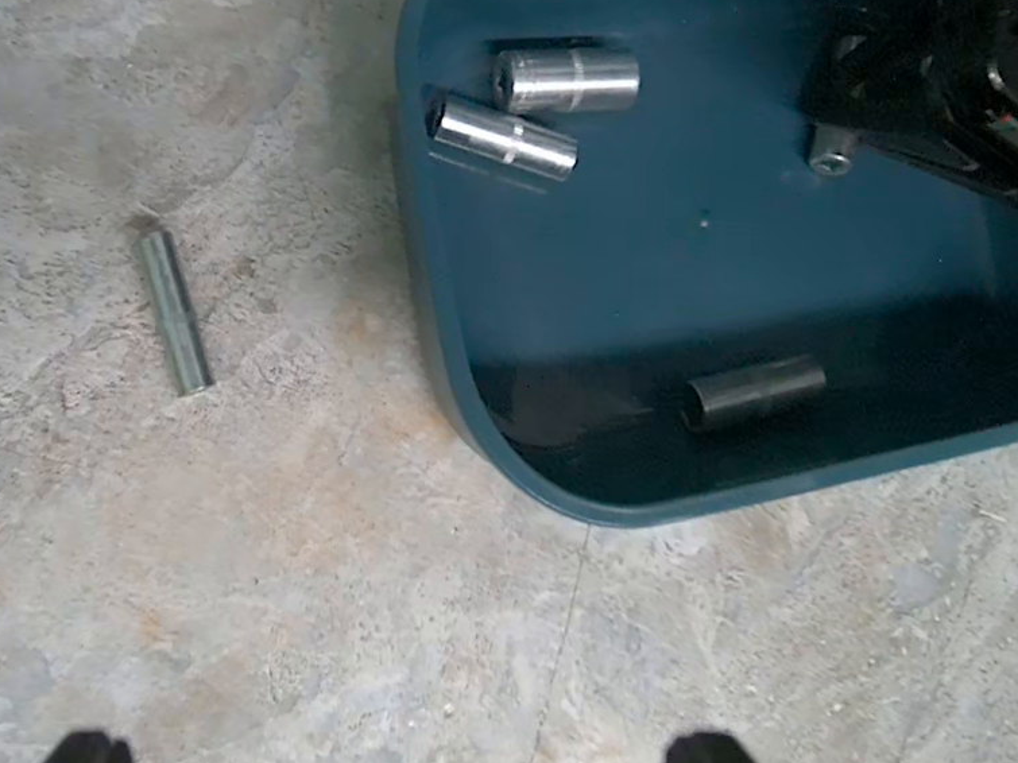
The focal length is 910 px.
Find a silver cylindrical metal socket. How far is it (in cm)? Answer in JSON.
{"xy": [544, 78], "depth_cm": 29.9}
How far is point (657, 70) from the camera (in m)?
0.327
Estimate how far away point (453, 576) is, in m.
0.283
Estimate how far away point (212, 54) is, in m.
0.295
